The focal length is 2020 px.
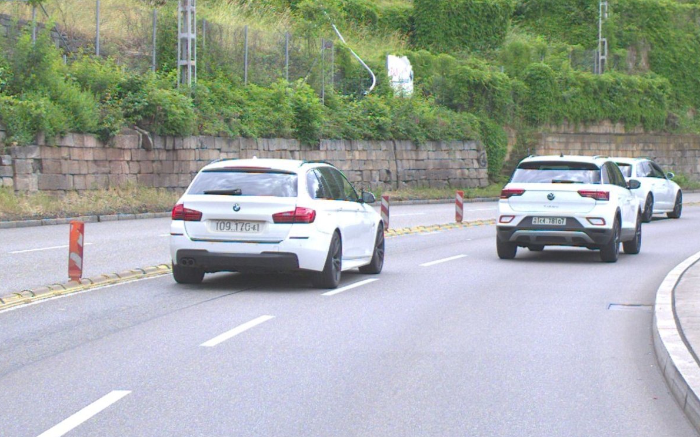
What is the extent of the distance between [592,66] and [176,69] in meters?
31.0

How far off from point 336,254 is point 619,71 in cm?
5089

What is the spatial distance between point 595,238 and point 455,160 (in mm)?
30898

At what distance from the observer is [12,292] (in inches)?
846

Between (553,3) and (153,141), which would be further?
(553,3)

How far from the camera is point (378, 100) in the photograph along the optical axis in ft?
186

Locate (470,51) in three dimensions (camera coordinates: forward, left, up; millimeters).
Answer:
(67414, -4043, 5568)

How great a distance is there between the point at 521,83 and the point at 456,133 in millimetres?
5915

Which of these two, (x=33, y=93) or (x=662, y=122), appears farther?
(x=662, y=122)

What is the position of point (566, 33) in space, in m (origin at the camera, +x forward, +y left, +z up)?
(75.94, -8.18, 6.92)

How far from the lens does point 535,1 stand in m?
75.8

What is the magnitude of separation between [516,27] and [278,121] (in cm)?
2204

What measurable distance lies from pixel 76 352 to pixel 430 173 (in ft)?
141

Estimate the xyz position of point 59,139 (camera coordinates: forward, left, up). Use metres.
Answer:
(39.46, 5.69, 1.54)

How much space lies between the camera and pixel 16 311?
1905 cm

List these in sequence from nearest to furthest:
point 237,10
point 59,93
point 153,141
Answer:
point 59,93 → point 153,141 → point 237,10

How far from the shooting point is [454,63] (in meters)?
62.5

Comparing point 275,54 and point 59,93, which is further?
point 275,54

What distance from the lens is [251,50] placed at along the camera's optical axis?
5120 centimetres

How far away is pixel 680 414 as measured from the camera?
1244cm

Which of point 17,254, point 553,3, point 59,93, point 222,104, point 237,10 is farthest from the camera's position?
point 553,3

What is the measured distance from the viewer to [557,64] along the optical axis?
220 ft

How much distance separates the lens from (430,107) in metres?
59.0
